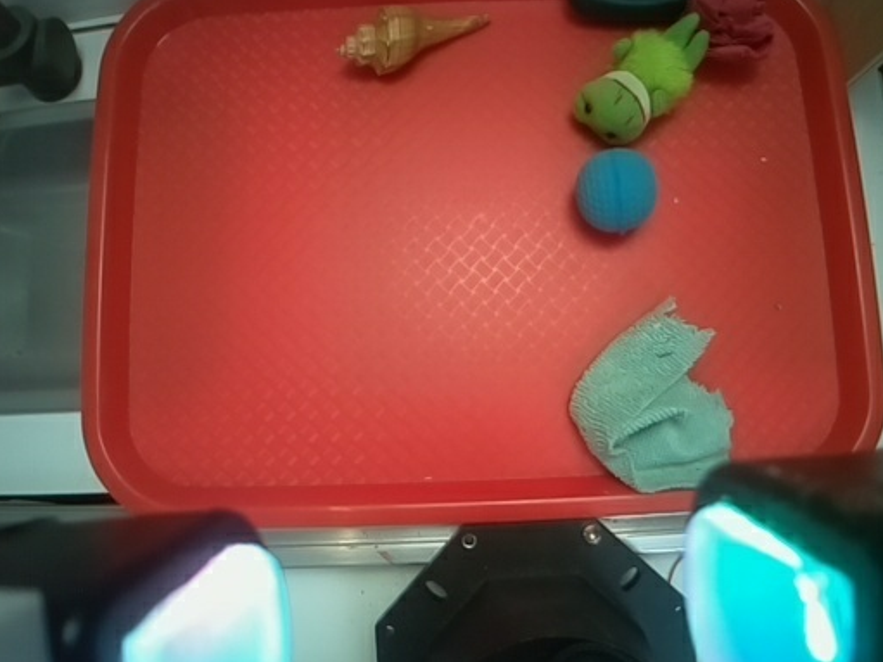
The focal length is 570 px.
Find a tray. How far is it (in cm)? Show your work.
Pixel: (310, 356)
Endpoints: (88, 251), (866, 228)
Apparent span = sqrt((866 - 88)^2 + (251 - 228)^2) = 778 px
True span ≈ 39.6 cm
Depth = focal length * true span / apparent span = 570 * 39.6 / 778 = 29.0 cm
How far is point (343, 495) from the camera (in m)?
0.276
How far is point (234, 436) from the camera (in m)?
0.284
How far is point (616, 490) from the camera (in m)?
0.279
